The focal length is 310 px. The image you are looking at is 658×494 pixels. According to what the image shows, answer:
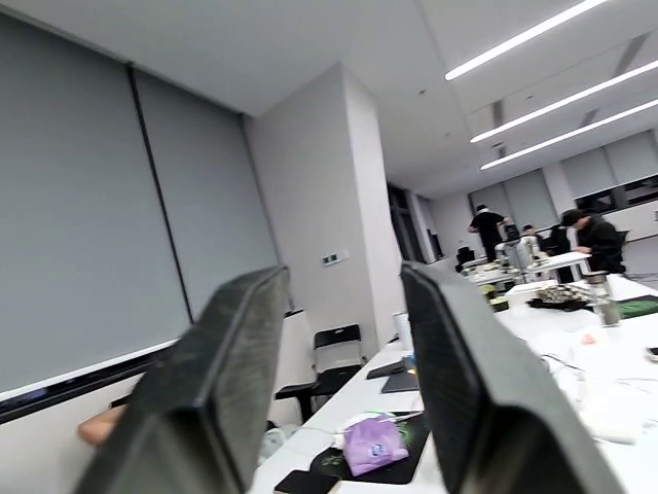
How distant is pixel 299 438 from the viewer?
0.842 m

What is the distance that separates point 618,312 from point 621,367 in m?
0.347

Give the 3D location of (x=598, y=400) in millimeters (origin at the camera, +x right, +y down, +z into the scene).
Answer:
(485, 256, 568)

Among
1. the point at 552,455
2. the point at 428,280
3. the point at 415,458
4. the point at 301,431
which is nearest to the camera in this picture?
the point at 552,455

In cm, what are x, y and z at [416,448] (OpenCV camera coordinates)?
(17.6, 39.7, 66.6)

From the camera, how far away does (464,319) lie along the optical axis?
6.5 cm

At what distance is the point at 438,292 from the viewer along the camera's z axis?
7.2 cm

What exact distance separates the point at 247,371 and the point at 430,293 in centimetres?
4.5

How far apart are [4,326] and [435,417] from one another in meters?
1.800

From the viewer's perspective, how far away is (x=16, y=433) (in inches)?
44.75

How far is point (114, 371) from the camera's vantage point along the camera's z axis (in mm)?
1531

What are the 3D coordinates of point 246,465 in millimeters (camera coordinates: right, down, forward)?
(-19, 44, 67)

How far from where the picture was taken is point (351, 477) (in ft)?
2.070

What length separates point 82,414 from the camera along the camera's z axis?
132.3 centimetres

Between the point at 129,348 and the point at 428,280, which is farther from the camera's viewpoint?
the point at 129,348

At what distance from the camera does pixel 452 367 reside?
6.3cm

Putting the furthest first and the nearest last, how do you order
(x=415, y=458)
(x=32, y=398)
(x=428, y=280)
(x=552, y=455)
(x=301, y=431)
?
(x=32, y=398), (x=301, y=431), (x=415, y=458), (x=428, y=280), (x=552, y=455)

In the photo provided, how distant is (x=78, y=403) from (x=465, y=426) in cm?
177.8

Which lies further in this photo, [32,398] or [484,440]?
[32,398]

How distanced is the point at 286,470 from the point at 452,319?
0.804m

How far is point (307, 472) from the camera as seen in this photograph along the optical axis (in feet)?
2.189

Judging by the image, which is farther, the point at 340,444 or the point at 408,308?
the point at 340,444

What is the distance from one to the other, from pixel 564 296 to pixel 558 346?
1.522 ft
